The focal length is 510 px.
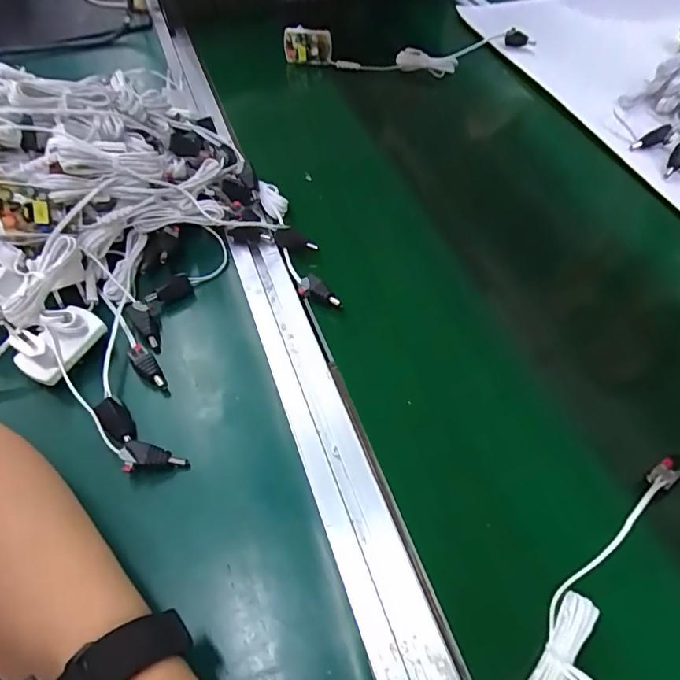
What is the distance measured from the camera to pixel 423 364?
744 millimetres

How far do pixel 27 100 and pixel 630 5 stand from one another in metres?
0.820

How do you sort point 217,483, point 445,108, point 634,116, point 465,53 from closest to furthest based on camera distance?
1. point 217,483
2. point 634,116
3. point 465,53
4. point 445,108

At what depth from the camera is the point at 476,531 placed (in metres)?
0.832

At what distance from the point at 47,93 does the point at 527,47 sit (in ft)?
1.920

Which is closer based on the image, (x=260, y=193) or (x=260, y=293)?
(x=260, y=293)

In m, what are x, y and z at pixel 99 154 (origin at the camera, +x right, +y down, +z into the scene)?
(-0.185, -0.143, 0.393)

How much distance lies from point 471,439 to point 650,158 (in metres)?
0.456

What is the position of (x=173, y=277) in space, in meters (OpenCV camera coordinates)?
(-0.139, -0.052, 0.426)

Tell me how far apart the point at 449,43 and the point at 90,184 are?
0.606 m

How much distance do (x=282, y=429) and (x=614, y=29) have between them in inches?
30.16

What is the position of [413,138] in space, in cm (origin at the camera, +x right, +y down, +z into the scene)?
(11.7, -32.1, 81.0)

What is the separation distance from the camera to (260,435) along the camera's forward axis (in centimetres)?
34.3

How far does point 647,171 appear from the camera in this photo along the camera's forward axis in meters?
0.501

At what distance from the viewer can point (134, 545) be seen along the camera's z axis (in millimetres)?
311

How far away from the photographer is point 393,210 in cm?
53.2

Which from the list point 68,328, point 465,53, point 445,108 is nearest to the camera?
point 68,328

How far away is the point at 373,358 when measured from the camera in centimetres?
72.3

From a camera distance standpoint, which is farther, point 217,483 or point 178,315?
point 178,315

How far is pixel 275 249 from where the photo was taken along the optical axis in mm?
461

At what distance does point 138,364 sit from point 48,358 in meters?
0.060

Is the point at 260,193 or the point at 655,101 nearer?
the point at 260,193

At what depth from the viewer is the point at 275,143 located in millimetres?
969
